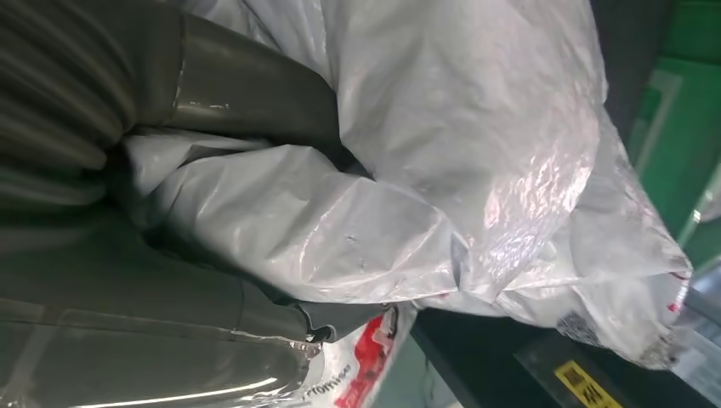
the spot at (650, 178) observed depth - 0.41 m
